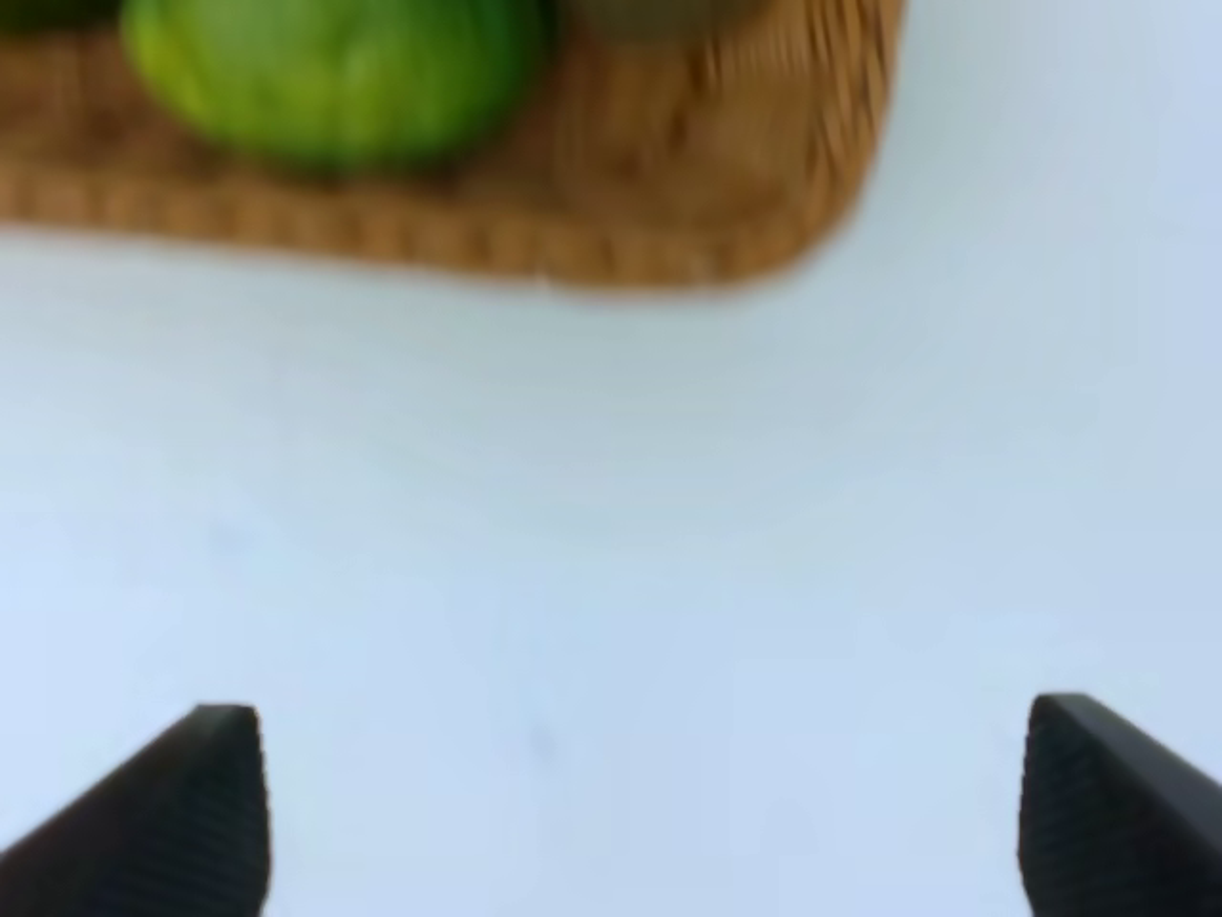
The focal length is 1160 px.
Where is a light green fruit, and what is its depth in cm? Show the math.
Position in the image: (337, 77)
Edges: (144, 85), (526, 85)
Size in pixels = 526 − 144 = 382 px
Actual size ≈ 8.4 cm
Depth = focal length × actual size ÷ size in pixels = 1160 × 8.4 ÷ 382 = 25.5 cm
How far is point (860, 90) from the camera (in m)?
0.26
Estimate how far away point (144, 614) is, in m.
0.32
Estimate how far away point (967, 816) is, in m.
0.35
